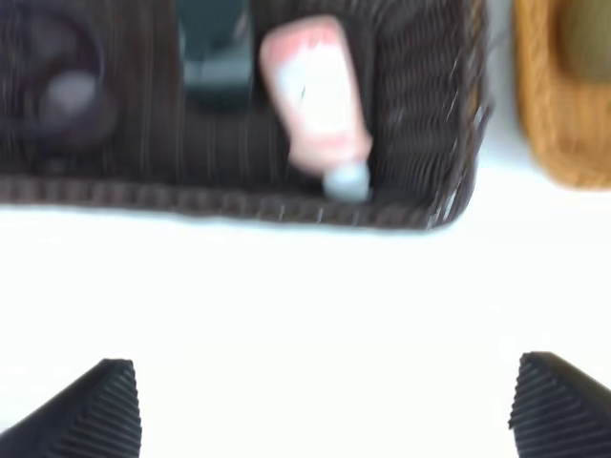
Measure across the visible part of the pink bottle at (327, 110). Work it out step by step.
Real span ≈ 5.0 cm
Edge pixels: (282, 122), (360, 102)
Span in the image = √((360 - 282)² + (122 - 102)²) = 81 px
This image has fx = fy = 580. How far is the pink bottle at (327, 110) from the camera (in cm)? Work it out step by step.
Depth = focal length × real span / span in the image = 580 × 5.0 / 81 = 35.8 cm
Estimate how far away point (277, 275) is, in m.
0.389
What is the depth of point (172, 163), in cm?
37.7
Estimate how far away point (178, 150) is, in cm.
37.8
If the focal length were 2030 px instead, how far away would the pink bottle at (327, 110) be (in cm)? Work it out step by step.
Depth = focal length × real span / span in the image = 2030 × 5.0 / 81 = 125.3 cm
